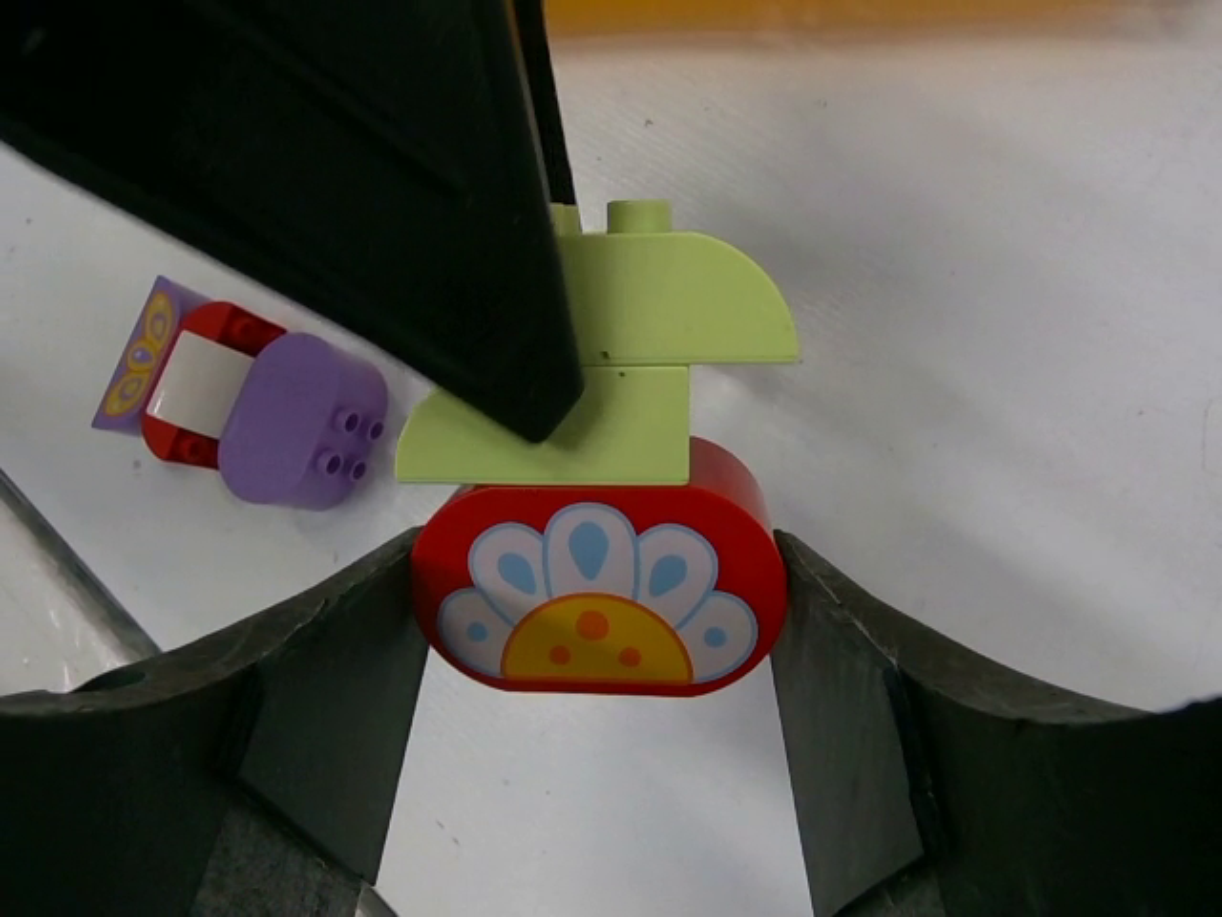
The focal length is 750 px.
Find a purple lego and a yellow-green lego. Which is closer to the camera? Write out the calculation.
Purple lego: pixel (308, 421), depth ≈ 26.0 cm
Yellow-green lego: pixel (659, 297), depth ≈ 11.0 cm
Comparison: 11.0 < 26.0
Closer to the camera: yellow-green lego
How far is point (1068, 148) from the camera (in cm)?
24.8
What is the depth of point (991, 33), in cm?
25.9
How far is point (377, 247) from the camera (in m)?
0.09
